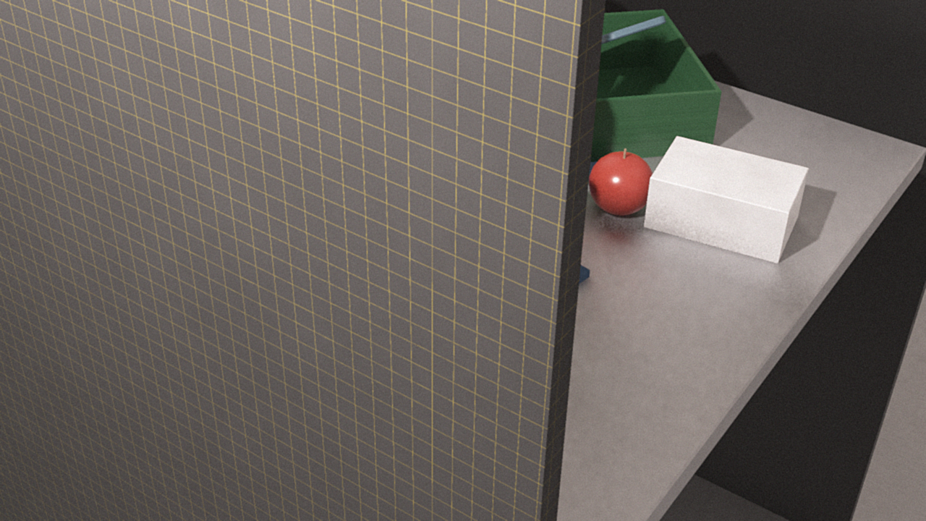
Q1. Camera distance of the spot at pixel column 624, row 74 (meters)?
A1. roughly 1.44 m

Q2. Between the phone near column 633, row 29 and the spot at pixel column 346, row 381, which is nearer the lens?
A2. the spot at pixel column 346, row 381

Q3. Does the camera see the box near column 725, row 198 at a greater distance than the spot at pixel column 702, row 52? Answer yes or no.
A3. no

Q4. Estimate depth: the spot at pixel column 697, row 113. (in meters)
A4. roughly 1.27 m

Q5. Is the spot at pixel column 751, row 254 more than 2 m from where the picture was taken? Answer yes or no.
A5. no

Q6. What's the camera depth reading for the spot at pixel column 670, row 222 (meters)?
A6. roughly 1.17 m

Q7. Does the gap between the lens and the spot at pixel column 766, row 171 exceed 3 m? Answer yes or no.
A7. no

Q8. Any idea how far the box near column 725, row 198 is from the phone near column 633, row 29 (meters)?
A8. roughly 0.23 m

